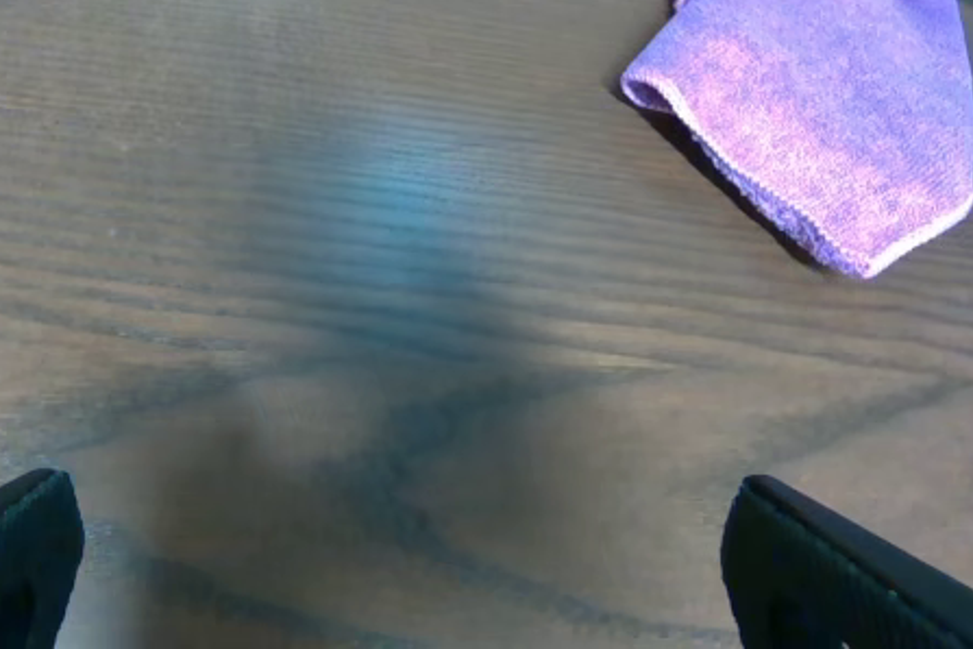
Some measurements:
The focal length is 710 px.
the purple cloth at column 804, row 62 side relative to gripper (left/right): right
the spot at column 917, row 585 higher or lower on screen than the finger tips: lower
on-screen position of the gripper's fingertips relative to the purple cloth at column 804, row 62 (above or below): below
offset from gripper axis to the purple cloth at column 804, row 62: 15 centimeters right, 2 centimeters up
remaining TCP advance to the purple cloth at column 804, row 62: 20 centimeters
